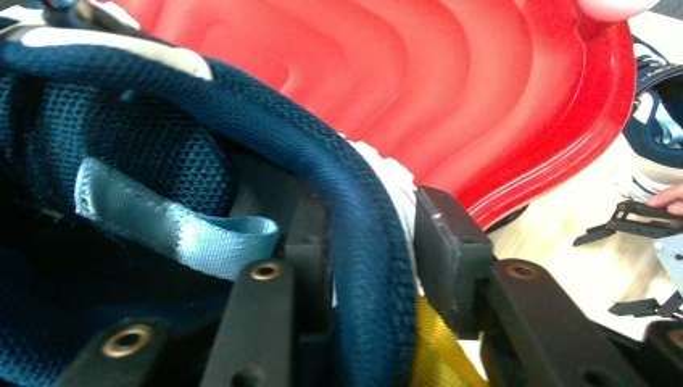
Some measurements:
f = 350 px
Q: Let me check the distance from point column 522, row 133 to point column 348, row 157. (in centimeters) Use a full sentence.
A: Point column 522, row 133 and point column 348, row 157 are 10.9 cm apart.
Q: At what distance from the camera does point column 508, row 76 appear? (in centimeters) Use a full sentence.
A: Point column 508, row 76 lies at roughly 16.1 cm from the camera.
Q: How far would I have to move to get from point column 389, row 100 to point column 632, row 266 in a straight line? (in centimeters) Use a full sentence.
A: Taking depth into account, point column 389, row 100 and point column 632, row 266 are 40.5 cm apart.
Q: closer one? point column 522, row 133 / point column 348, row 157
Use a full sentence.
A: In this photo, of point column 522, row 133 and point column 348, row 157, the one closer to the camera is point column 348, row 157.
